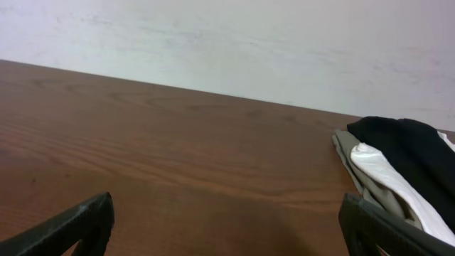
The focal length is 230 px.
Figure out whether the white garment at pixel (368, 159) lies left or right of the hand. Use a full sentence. Aligning the TCP with the white garment at pixel (368, 159) requires a shift to the right.
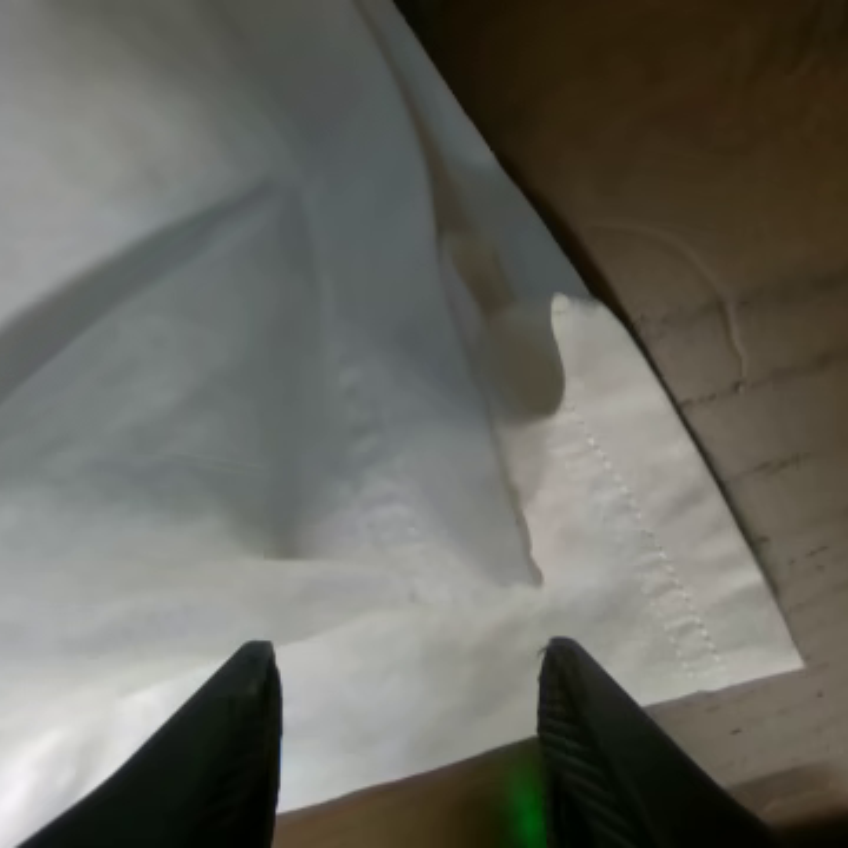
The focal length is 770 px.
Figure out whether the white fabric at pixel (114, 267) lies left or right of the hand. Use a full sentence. Aligning the TCP with the white fabric at pixel (114, 267) requires a shift to the left.
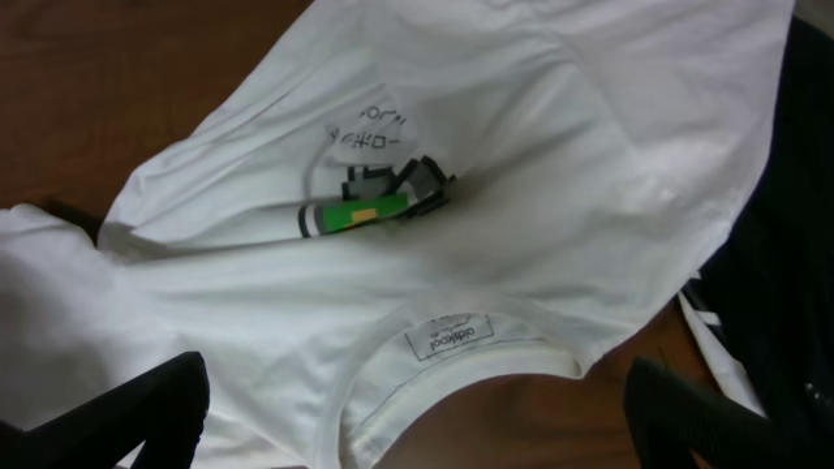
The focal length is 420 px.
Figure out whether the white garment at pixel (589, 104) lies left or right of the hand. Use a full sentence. Aligning the TCP with the white garment at pixel (589, 104) requires a shift to the right.
